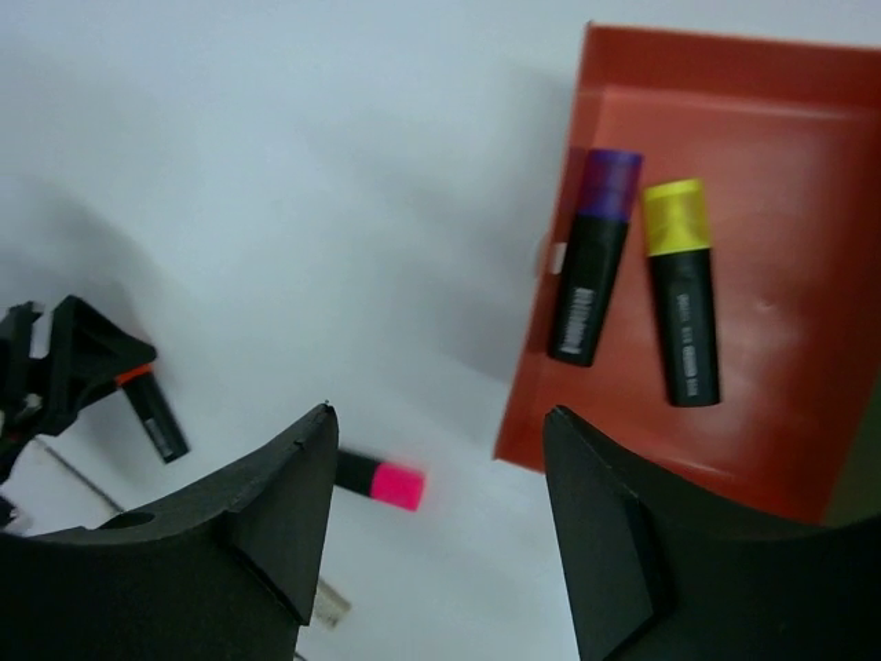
### Align with the purple-capped highlighter @ (600,223): left or right?
right

### The purple-capped highlighter @ (600,223): still ahead of the fingertips after they advance 28 centimetres in the direction they face?
no

